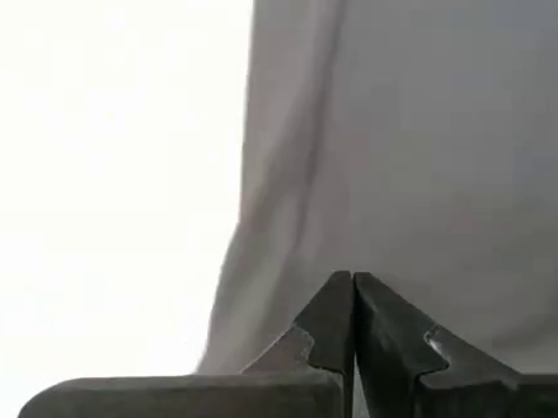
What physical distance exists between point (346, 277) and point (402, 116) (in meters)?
0.05

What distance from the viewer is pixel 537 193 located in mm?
109

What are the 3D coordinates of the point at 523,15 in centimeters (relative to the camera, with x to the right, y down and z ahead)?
(6.8, -5.4, 11.0)

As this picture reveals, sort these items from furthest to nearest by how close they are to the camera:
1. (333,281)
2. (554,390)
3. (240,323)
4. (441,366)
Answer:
(240,323)
(333,281)
(441,366)
(554,390)

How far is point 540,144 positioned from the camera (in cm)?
10.8

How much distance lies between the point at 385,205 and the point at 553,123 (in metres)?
0.05

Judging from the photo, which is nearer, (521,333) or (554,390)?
(554,390)

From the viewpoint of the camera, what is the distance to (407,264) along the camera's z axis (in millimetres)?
120

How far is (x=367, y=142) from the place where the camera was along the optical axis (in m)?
0.12

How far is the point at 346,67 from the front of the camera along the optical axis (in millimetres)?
127

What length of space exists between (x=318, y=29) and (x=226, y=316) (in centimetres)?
10.4

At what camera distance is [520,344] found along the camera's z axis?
112mm

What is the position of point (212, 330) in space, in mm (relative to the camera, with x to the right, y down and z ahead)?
(-25, 46, 157)

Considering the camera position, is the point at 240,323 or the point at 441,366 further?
the point at 240,323

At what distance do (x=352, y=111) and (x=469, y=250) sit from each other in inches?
2.15

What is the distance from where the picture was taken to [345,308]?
0.08m

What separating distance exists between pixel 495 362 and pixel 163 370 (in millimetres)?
141

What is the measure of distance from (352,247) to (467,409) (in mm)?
86

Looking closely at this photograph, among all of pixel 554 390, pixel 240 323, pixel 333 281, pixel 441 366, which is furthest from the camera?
pixel 240 323

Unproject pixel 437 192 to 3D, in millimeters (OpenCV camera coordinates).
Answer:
(47, -5, 118)

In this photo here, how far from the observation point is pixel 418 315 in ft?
0.25

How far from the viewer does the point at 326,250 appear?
0.13 m

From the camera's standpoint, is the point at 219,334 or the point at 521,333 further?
the point at 219,334
